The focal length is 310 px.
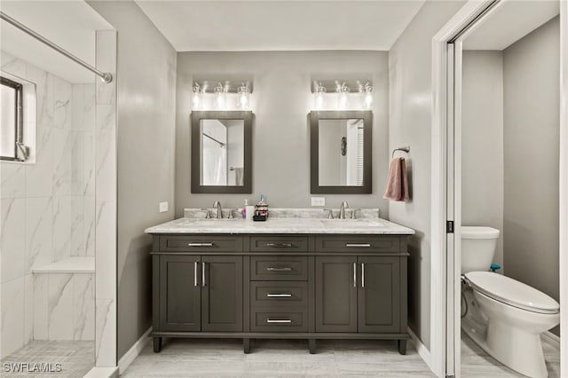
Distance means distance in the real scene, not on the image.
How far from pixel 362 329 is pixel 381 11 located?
2.35 meters

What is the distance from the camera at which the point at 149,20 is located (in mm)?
2391

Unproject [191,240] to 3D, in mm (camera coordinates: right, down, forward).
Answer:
(-670, 375, 2213)

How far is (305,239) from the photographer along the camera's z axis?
7.27 feet

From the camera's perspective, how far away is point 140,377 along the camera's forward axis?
6.41 ft

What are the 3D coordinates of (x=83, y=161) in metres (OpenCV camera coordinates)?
(-1.81, -0.25, 2.77)

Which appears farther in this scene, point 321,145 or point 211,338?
point 321,145

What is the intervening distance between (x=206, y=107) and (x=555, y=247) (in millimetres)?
2941

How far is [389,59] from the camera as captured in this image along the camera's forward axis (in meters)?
2.91

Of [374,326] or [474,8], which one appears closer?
[474,8]

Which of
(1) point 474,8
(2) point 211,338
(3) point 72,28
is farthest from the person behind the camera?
(2) point 211,338

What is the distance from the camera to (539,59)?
2.13 metres

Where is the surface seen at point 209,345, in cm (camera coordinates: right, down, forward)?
(-56, 119, 233)

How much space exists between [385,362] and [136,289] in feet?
6.01

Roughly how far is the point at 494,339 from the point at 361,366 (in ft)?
3.04

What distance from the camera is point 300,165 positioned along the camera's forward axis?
9.70 feet

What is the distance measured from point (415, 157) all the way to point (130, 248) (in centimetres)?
215

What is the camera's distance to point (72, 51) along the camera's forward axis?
88.9 inches

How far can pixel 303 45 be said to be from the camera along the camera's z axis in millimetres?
2830

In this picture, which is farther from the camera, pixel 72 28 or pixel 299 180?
pixel 299 180

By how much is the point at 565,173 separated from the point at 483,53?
74.8 inches

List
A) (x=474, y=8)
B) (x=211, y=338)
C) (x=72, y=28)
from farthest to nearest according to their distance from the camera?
(x=211, y=338), (x=72, y=28), (x=474, y=8)

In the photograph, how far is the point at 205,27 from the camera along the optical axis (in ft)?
8.32
